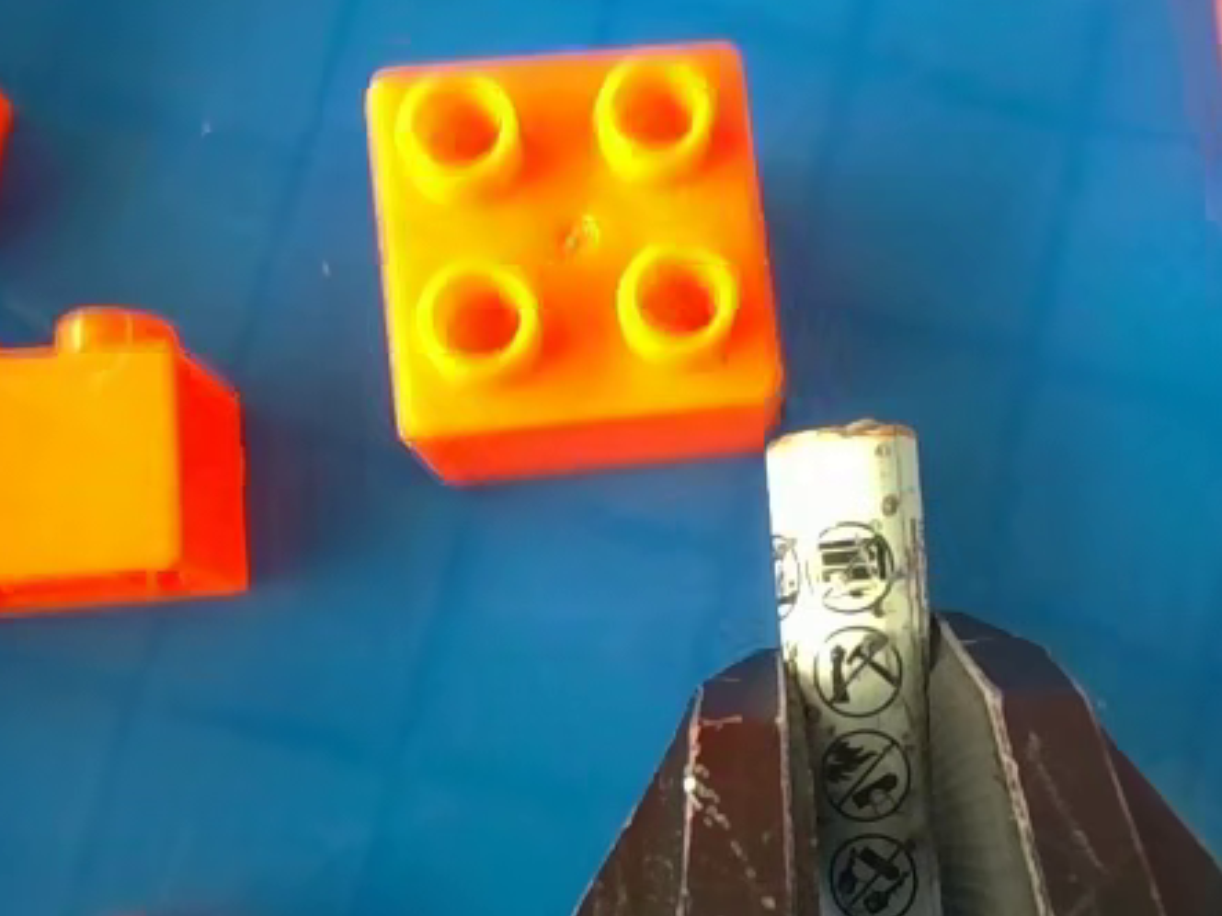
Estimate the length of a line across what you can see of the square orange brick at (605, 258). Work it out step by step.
Physical span ≈ 3.1 cm
Edges: (386, 280), (767, 242)
Span in pixels = sqrt((767 - 386)^2 + (280 - 242)^2) = 383 px
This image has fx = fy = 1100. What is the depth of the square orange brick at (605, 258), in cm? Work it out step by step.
Distance = focal length * physical span / span in pixels = 1100 * 3.1 / 383 = 8.9 cm
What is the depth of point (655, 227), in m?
0.090
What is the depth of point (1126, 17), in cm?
11.6
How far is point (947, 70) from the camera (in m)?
0.114
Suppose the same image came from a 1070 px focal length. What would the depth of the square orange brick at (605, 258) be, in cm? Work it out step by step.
Distance = focal length * physical span / span in pixels = 1070 * 3.1 / 383 = 8.7 cm
